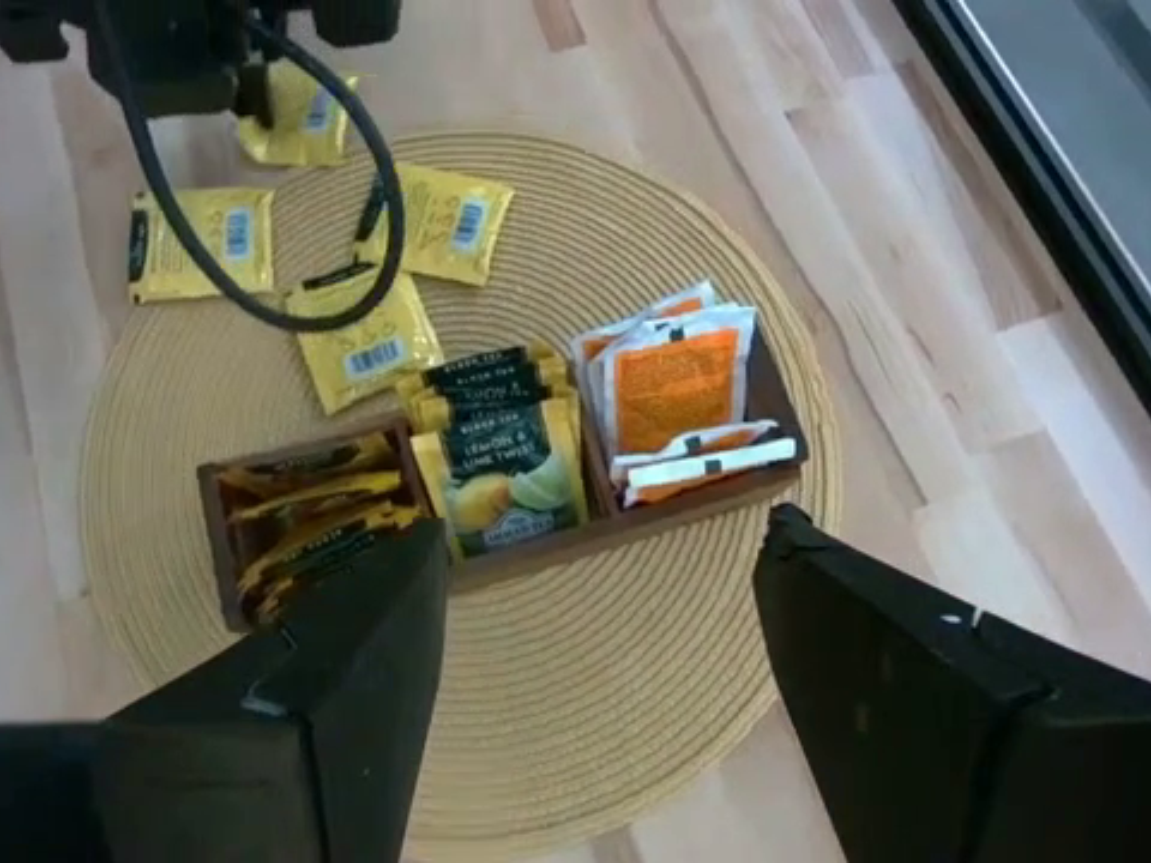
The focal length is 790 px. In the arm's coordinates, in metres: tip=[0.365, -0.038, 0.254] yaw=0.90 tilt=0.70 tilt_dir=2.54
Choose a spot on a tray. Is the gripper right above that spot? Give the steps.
Tray: pixel (744, 490)
Going straight down, the gripper lands at: (596, 656)
Offset right in the image: about 0.060 m
Offset up in the image: about 0.061 m
Image right, in the arm's axes = (cos(yaw), sin(yaw)) = (cos(0.90), sin(0.90)) = (0.622, 0.783)
Image up, in the arm's axes = (-sin(yaw), cos(yaw)) = (-0.783, 0.622)
Move = offset right * image right + offset up * image up = 0.060 * (0.622, 0.783) + 0.061 * (-0.783, 0.622) = (-0.010, 0.085) m
Target = tip + move = (0.365, -0.038) + (-0.010, 0.085) = (0.355, 0.047) m
Length of the move = sqrt((-0.010)^2 + 0.085^2) = 0.086 m
Lined up (within 0.02 m)? 0.086 >= 0.02, so no
